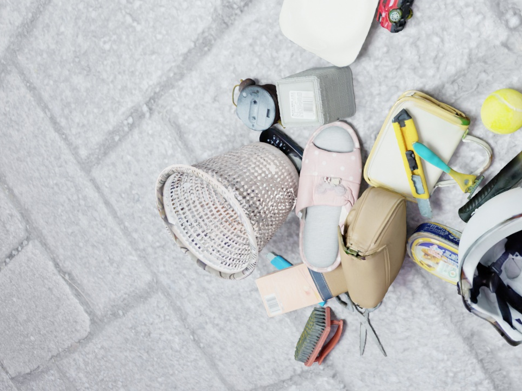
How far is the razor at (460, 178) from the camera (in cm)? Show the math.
Edges: (415, 142), (475, 191)
Physical size across the line of sight ~ 11.9 cm
Apparent size = sqrt((475 - 415)**2 + (191 - 142)**2) = 77 px
Focal length ~ 500 px
Depth = focal length * physical size / apparent size = 500 * 11.9 / 77 = 77.3 cm
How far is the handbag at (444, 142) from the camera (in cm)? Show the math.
Edges: (384, 121), (486, 170)
Physical size across the line of sight ~ 18.2 cm
Apparent size = sqrt((486 - 384)**2 + (170 - 121)**2) = 113 px
Depth = focal length * physical size / apparent size = 500 * 18.2 / 113 = 80.5 cm
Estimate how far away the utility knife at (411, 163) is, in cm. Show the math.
Edges: (399, 111), (429, 218)
Physical size across the line of sight ~ 17.3 cm
Apparent size = sqrt((429 - 399)**2 + (218 - 111)**2) = 111 px
Depth = focal length * physical size / apparent size = 500 * 17.3 / 111 = 77.9 cm
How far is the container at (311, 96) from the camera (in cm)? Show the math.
Edges: (277, 96), (354, 96)
Physical size across the line of sight ~ 12.7 cm
Apparent size = 354 - 277 = 77 px
Depth = focal length * physical size / apparent size = 500 * 12.7 / 77 = 82.5 cm
